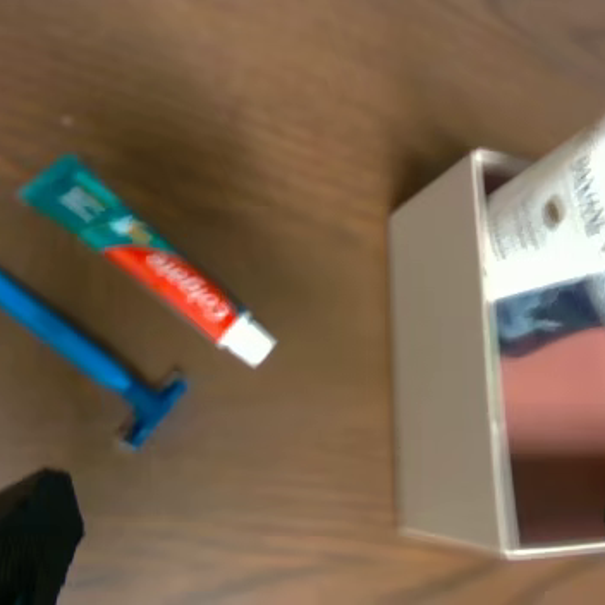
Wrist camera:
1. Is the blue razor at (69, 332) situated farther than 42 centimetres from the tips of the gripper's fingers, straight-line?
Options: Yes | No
No
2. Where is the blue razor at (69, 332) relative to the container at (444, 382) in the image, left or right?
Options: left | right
left
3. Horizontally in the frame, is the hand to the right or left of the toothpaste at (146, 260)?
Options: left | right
right
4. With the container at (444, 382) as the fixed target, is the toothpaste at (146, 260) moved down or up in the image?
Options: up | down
down
